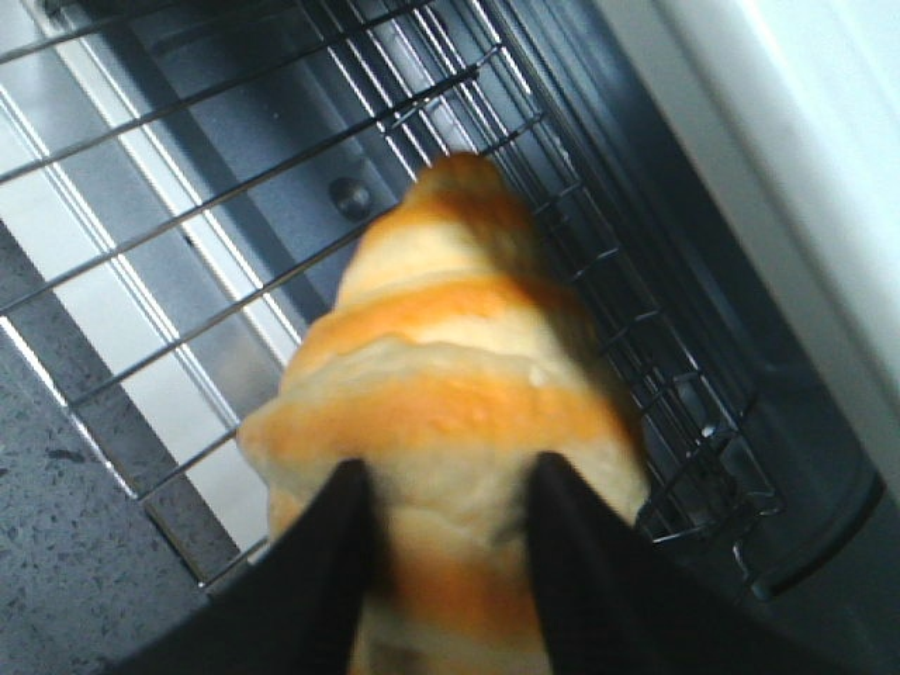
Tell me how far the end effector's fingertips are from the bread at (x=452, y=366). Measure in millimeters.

25

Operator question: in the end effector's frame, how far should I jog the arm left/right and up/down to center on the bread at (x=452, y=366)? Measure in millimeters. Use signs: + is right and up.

(-1, 21)

